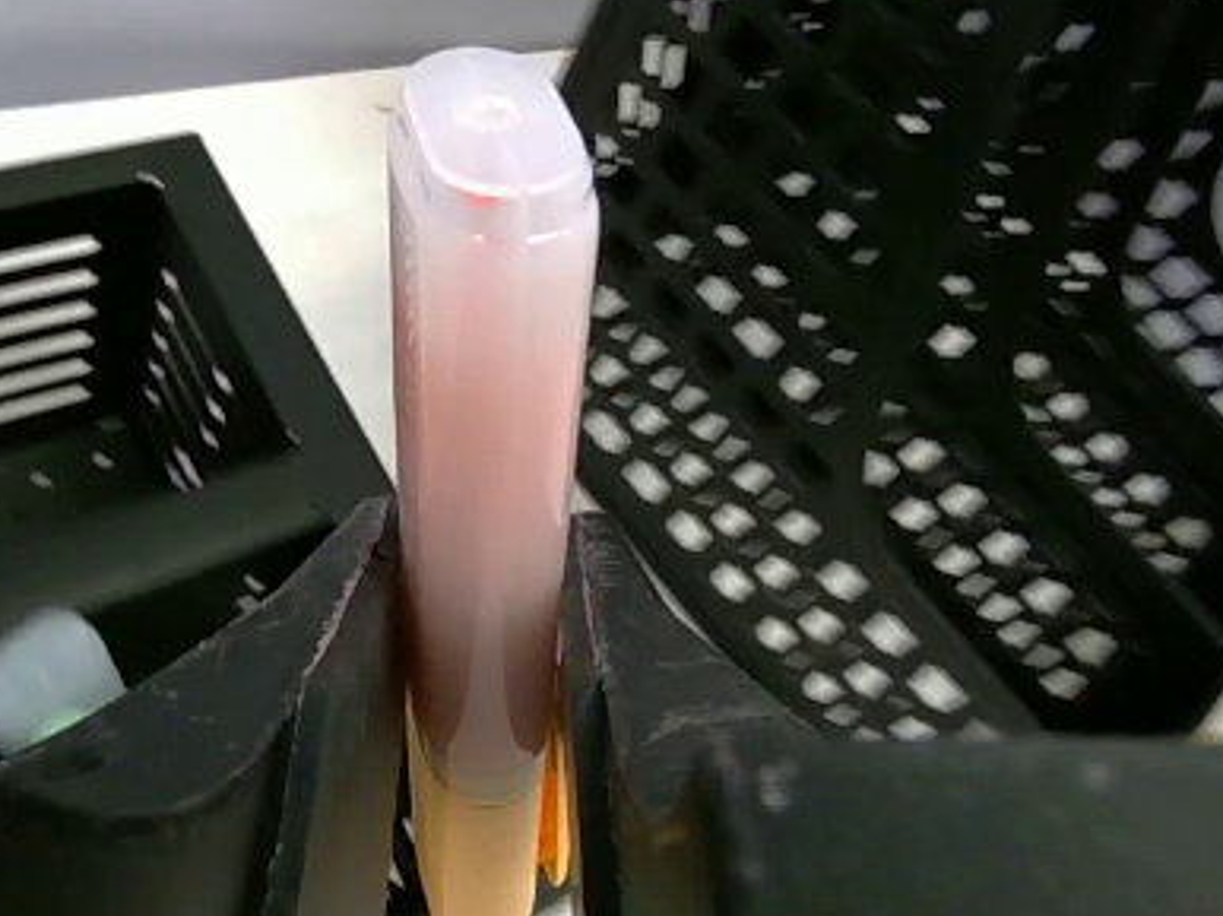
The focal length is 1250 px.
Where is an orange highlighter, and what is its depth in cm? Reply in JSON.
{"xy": [489, 419], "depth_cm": 10.4}
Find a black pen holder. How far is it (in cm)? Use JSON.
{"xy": [20, 340], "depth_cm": 30.0}
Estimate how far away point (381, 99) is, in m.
0.50
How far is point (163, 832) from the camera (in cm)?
5.5
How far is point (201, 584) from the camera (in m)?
0.24
